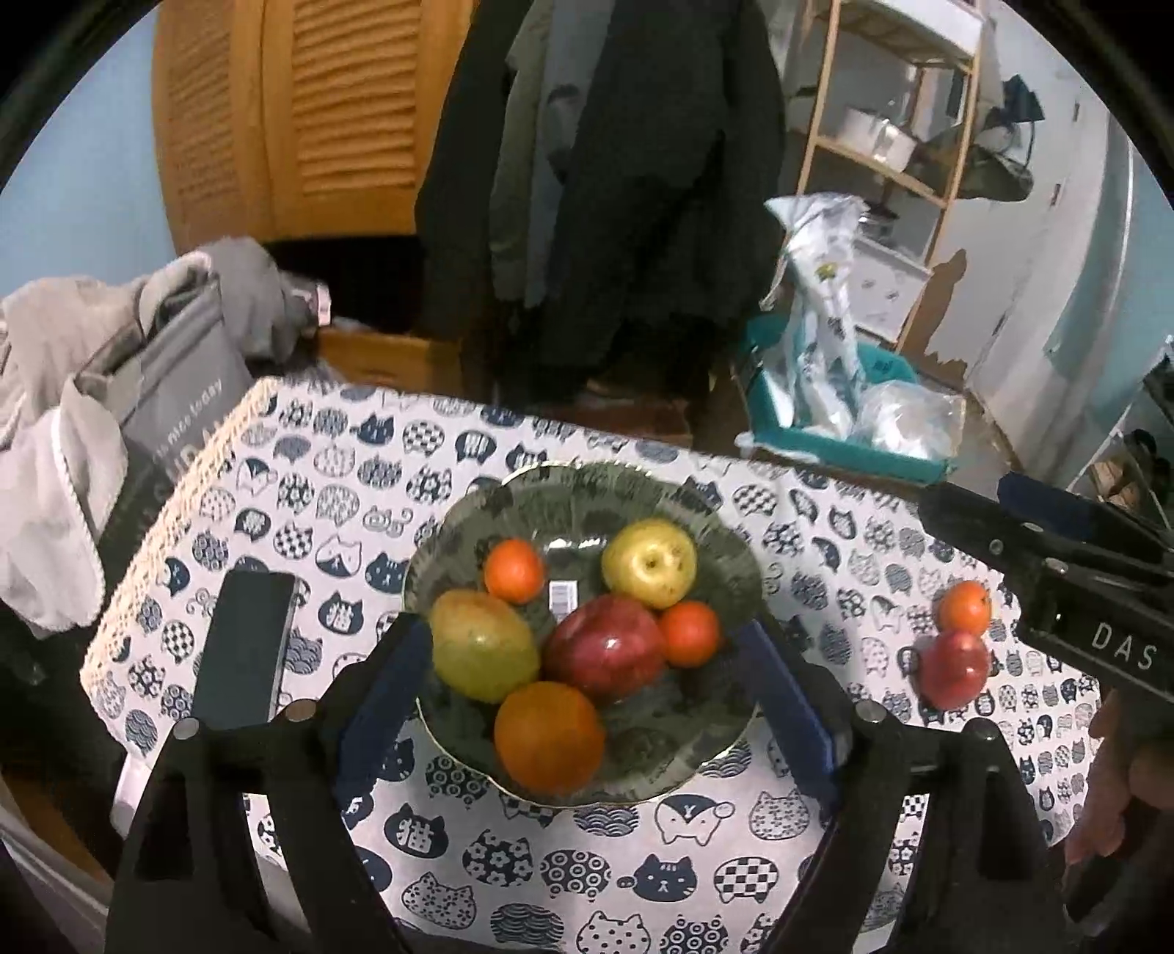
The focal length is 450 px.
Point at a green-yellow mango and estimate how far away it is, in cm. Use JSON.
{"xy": [482, 644], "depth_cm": 24.0}
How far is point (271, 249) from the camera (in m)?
0.627
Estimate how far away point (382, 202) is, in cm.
53.6
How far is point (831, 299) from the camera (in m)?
0.459
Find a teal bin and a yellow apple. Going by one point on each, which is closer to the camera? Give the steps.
Teal bin: pixel (829, 441), depth ≈ 49.8 cm
Yellow apple: pixel (649, 562), depth ≈ 27.4 cm
Compare the depths: 27.4 < 49.8
Answer: yellow apple
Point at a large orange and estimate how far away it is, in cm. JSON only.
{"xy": [548, 738], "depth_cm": 20.3}
